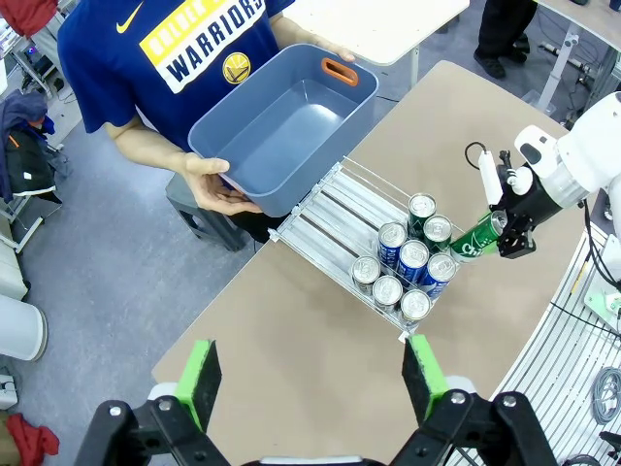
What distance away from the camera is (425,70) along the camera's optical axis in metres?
2.099

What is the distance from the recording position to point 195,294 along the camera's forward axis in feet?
5.724

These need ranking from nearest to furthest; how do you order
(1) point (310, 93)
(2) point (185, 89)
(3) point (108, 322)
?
(2) point (185, 89)
(1) point (310, 93)
(3) point (108, 322)

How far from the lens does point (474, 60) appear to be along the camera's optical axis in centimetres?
208.5

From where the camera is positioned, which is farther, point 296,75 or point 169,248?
point 169,248

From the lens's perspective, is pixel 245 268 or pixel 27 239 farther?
pixel 27 239

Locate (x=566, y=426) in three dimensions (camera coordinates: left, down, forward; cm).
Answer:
(-64.5, 48.4, 61.7)

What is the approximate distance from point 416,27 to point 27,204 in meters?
3.114

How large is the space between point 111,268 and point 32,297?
811mm

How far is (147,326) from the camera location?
1.710 meters

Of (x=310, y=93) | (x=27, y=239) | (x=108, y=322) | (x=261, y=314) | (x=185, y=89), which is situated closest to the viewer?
(x=185, y=89)

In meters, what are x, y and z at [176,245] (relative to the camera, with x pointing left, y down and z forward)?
(0.769, 0.054, 1.883)

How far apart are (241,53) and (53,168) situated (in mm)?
2441

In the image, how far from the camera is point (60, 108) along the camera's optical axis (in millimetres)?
2778

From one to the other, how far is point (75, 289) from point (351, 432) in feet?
6.685

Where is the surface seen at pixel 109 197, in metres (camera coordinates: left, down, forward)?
(1.394, -0.261, 2.121)

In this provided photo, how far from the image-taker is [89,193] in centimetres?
217.7

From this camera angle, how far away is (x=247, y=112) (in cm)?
59.2

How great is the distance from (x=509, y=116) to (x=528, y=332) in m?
0.577

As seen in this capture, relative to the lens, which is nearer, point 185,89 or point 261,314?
point 185,89

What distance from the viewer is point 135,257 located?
1.892m

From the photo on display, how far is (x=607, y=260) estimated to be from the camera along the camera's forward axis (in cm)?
73.7

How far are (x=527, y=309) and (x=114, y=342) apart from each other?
1946mm
